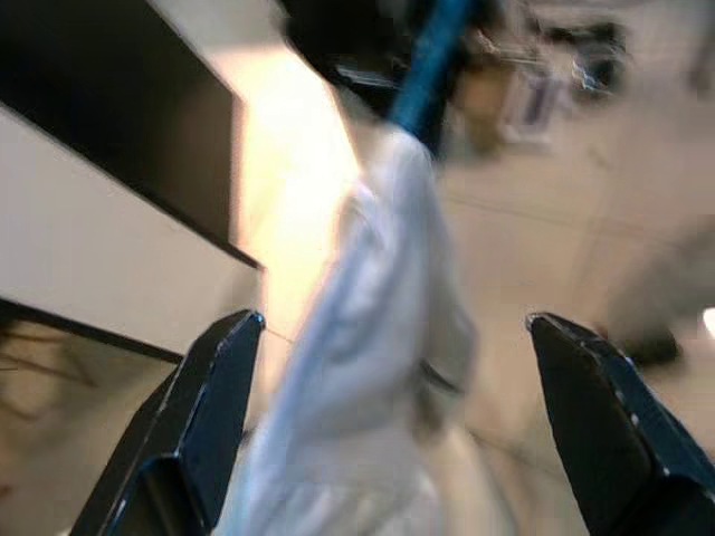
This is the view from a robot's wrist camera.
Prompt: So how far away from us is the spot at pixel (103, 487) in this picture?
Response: 0.063 metres from the camera.

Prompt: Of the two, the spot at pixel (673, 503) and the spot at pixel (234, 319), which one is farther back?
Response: The spot at pixel (234, 319) is further.

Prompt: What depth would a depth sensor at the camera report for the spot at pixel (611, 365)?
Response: Roughly 0.082 metres.

